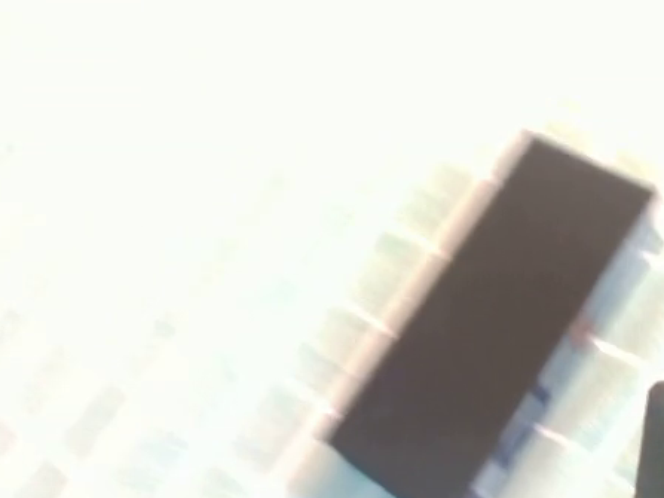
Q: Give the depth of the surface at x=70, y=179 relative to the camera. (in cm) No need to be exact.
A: The camera is 54cm from the surface at x=70, y=179.
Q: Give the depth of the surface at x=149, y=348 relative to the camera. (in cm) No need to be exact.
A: The camera is 48cm from the surface at x=149, y=348.
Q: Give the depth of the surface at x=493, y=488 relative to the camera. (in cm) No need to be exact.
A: The camera is 38cm from the surface at x=493, y=488.
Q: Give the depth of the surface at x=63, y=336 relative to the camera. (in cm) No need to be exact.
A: The camera is 50cm from the surface at x=63, y=336.
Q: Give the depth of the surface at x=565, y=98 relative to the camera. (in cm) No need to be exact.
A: The camera is 46cm from the surface at x=565, y=98.
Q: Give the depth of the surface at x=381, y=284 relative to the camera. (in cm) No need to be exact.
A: The camera is 45cm from the surface at x=381, y=284.
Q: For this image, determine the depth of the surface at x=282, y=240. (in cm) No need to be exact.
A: It's about 48cm away.
